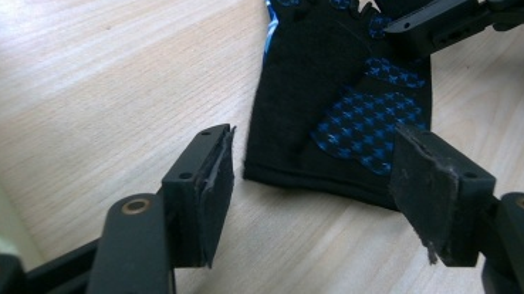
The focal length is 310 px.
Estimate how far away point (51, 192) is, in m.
0.10
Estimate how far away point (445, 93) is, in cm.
16.0
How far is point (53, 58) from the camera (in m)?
0.13
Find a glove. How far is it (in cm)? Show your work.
Location: (340, 90)
Edges: (259, 83), (430, 106)
Apparent size = √((430 - 259)² + (106 - 83)²) = 173 px
Actual size ≈ 7.9 cm
Depth = focal length · actual size / apparent size = 310 · 7.9 / 173 = 14.2 cm
